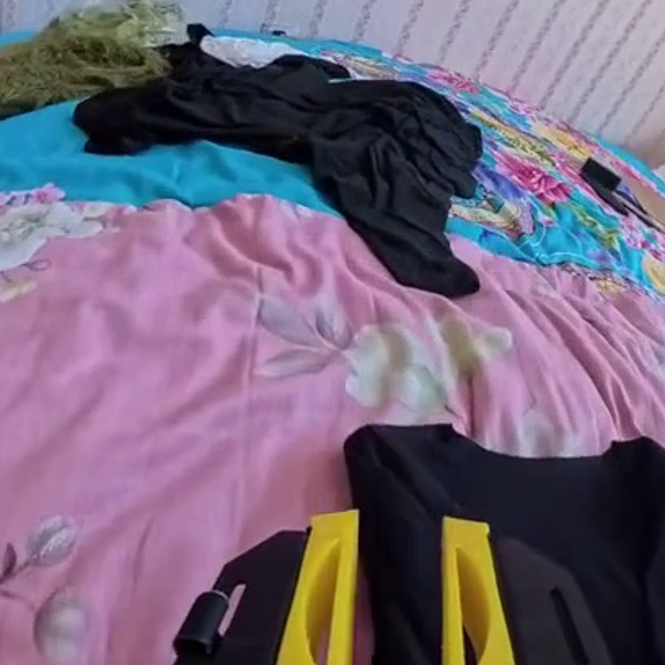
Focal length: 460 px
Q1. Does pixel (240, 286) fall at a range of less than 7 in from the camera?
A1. no

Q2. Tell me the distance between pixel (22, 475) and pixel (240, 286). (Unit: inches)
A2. ~8.2 in

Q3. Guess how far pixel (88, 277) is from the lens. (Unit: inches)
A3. Estimated at 13.7 in.

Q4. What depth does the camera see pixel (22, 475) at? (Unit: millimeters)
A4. Looks like 228 mm.

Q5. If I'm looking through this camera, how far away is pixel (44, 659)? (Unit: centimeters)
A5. I'd estimate 16.2 cm.

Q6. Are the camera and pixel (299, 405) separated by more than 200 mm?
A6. yes

